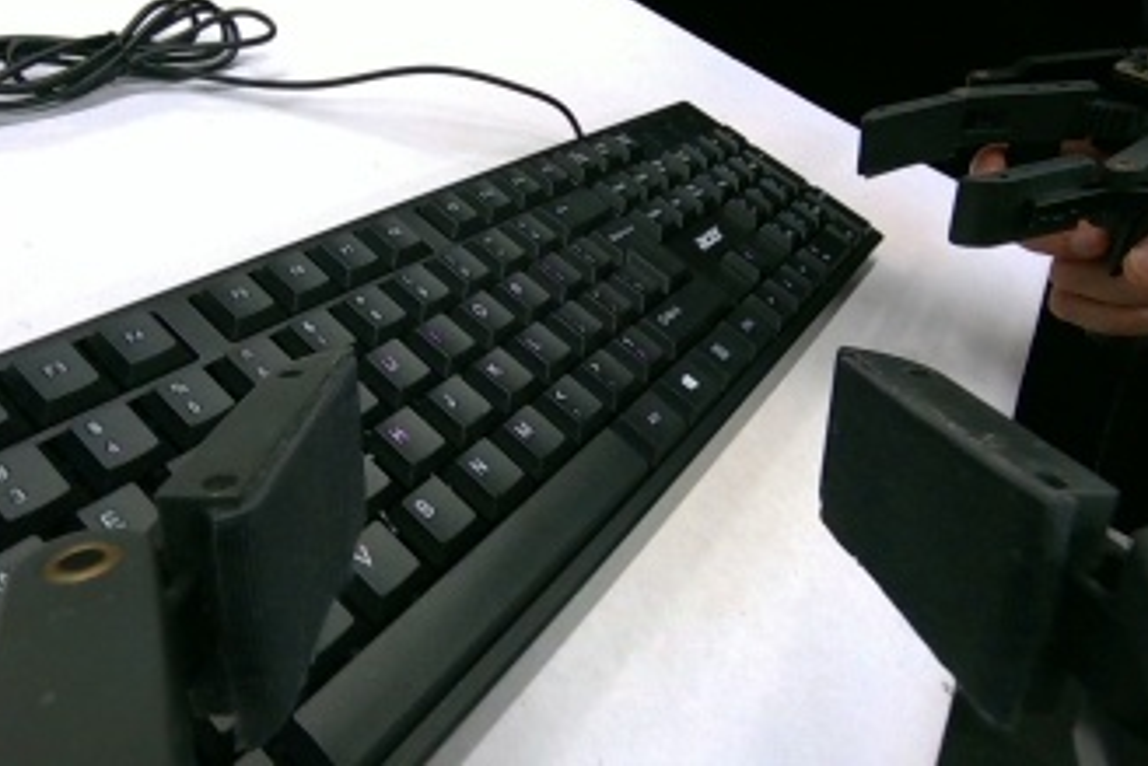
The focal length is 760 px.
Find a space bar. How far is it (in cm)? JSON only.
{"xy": [351, 722], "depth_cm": 13.9}
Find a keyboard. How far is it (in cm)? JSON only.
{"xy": [565, 302], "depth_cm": 25.1}
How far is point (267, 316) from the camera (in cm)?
20.0
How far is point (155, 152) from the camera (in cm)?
26.7
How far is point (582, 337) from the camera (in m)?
0.235
